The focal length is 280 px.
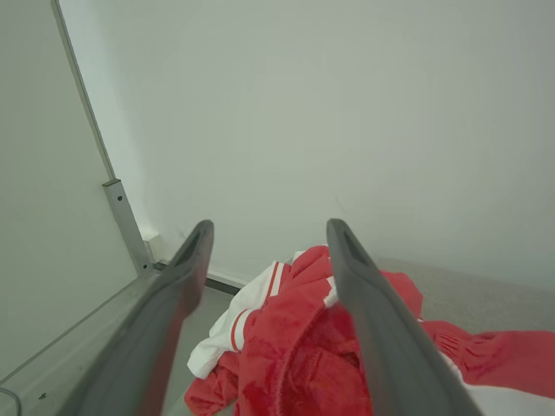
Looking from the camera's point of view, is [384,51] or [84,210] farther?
[84,210]

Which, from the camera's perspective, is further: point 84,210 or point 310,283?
point 84,210

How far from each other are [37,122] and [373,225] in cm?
71.6

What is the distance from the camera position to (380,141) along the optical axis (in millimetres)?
484

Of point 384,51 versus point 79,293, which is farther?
point 79,293

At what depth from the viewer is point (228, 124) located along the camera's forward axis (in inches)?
23.71

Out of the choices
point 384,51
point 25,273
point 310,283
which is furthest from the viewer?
point 25,273

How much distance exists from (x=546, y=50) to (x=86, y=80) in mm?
842

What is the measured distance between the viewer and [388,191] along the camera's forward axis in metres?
0.51

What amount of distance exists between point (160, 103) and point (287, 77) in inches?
13.07

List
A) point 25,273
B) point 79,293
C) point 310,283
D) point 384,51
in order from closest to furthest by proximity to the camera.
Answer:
1. point 310,283
2. point 384,51
3. point 25,273
4. point 79,293

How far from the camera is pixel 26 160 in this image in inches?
21.46

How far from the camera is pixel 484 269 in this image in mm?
480

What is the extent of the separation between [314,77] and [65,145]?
0.56 m

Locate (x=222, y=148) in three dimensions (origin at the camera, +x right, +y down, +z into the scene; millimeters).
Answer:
(-125, -134, 629)

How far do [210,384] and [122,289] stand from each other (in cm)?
67.4

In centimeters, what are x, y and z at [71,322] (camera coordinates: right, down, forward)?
(-52.8, 29.3, 67.1)

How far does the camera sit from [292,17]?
474mm

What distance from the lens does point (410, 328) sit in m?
0.07

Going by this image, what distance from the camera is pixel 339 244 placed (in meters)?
0.10

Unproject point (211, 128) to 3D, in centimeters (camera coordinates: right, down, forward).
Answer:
(-14.8, -17.7, 62.4)

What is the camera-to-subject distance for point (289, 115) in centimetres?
53.7

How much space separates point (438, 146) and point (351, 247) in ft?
1.42
